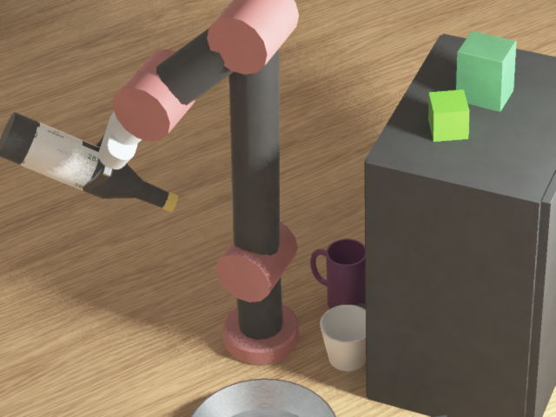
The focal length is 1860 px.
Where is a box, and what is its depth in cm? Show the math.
Pixel: (486, 69)
Opposite edges: (477, 105), (493, 36)
Size in pixels = √((493 − 477)² + (105 − 36)²) = 71 px
True size ≈ 10.5 cm
Depth = focal length × true size / size in pixels = 1860 × 10.5 / 71 = 275.1 cm
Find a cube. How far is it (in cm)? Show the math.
Pixel: (448, 115)
Opposite edges: (446, 91), (450, 139)
Size in pixels = √((450 − 446)² + (139 − 91)²) = 48 px
True size ≈ 7.0 cm
Depth = focal length × true size / size in pixels = 1860 × 7.0 / 48 = 271.2 cm
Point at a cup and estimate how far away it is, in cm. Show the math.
Pixel: (345, 336)
Opposite edges: (342, 305), (342, 370)
Size in pixels = 370 − 305 = 65 px
True size ≈ 10.6 cm
Depth = focal length × true size / size in pixels = 1860 × 10.6 / 65 = 303.3 cm
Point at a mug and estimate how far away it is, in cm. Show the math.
Pixel: (342, 272)
Opposite edges: (337, 240), (338, 305)
Size in pixels = √((338 − 337)² + (305 − 240)²) = 65 px
True size ≈ 10.9 cm
Depth = focal length × true size / size in pixels = 1860 × 10.9 / 65 = 311.9 cm
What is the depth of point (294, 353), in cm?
306.4
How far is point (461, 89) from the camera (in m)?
2.746
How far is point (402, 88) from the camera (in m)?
3.608
